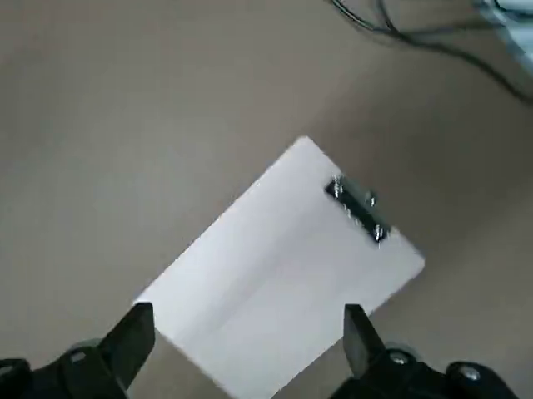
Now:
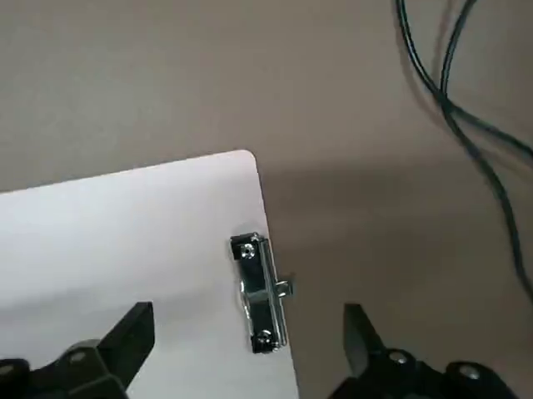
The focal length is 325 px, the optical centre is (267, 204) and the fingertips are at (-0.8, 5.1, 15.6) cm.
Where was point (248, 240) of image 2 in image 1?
[333, 182]
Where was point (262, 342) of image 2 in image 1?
[378, 237]
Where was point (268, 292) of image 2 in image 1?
[365, 207]
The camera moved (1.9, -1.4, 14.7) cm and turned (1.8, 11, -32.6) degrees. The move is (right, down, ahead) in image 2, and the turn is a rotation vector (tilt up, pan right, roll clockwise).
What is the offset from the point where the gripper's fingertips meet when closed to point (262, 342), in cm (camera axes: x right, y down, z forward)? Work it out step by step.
Same point in image 1: (378, 237)
Lens distortion: small
Corrected for the turn = (378, 237) rotated by (-1.8, -11, 32.6) degrees = (279, 281)
Parallax in y = 281 - 342 = -61 px
Pixels from centre = 281 - 204 = 77 px
Depth = (focal length × move down - pixels from centre × move ahead) / parallax = (325 × (-1.4) - 77 × 14.7) / (-61) = (-455 - 1131.9) / (-61) = -1586.9 / (-61) = 26.0 cm
Right of the camera = (x - centre x) × depth / focal length = (262 - 267) × 26.0 / 325 = -0.4 cm
Down from the camera = (y - centre y) × depth / focal length = (342 - 204) × 26.0 / 325 = 11.0 cm
Offset = (right, down, depth) - fingertips = (-0.4, 11.0, 26.0) - (-0.8, 5.1, 15.6) = (0.4, 5.9, 10.4) cm
Between the fingers? no
